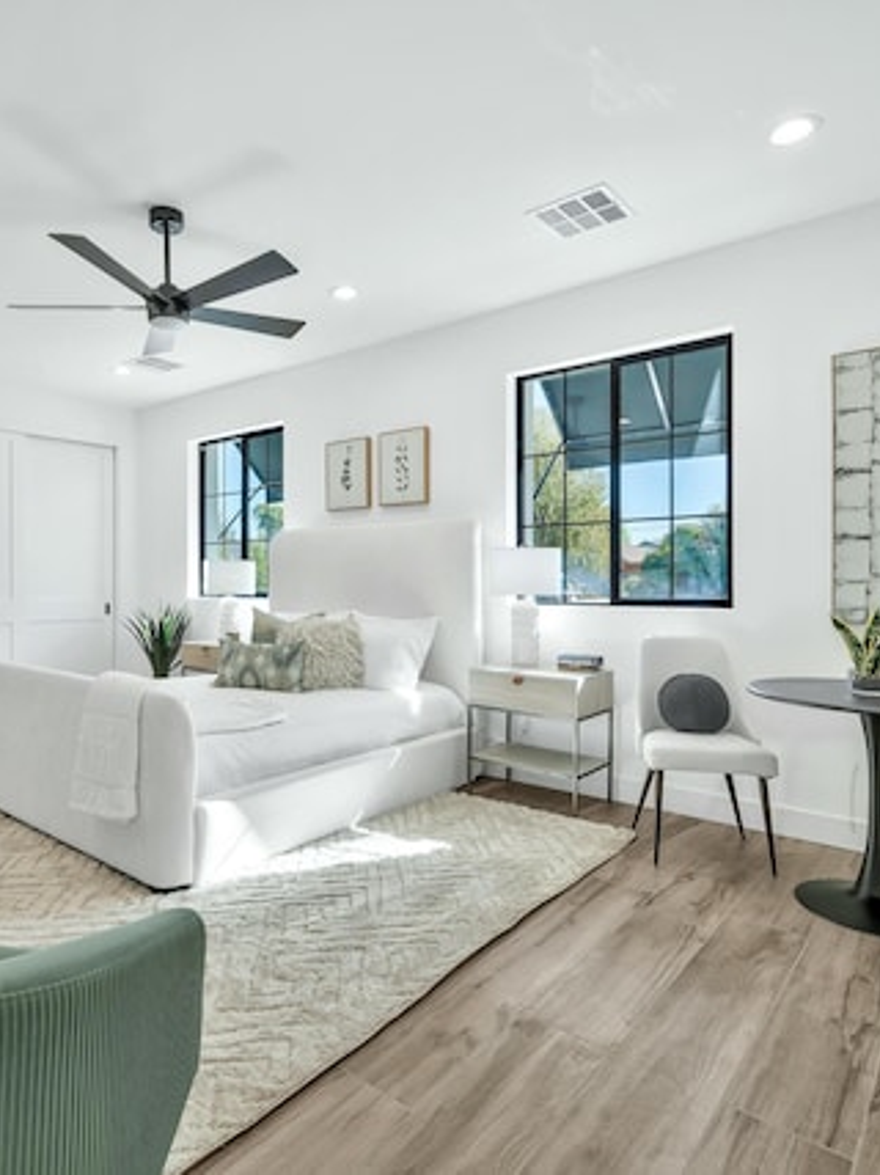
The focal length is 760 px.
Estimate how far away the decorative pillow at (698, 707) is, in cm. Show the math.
Edges: (656, 704), (731, 704)
True span ≈ 32.4 cm
Span in the image = 731 - 656 = 75 px
Depth = focal length × true span / span in the image = 760 × 32.4 / 75 = 328.3 cm
